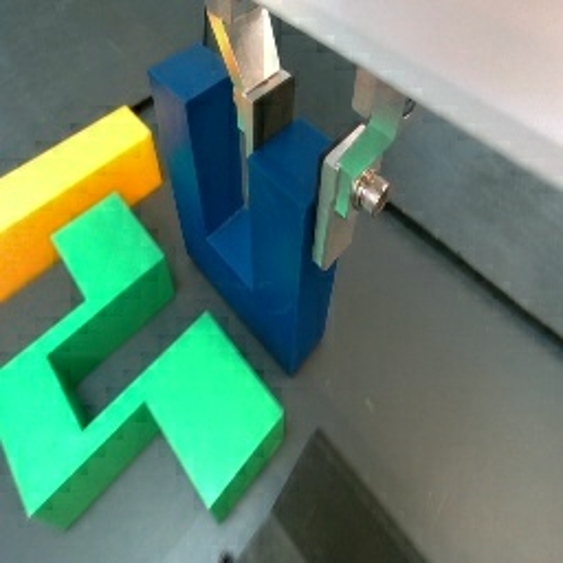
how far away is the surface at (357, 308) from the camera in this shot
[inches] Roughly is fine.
9 inches
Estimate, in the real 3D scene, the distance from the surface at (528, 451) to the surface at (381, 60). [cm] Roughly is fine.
19 centimeters
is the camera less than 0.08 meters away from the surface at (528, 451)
No
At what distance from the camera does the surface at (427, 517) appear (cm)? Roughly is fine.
17 centimeters
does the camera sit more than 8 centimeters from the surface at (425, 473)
Yes
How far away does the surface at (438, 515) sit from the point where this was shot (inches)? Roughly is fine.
7 inches
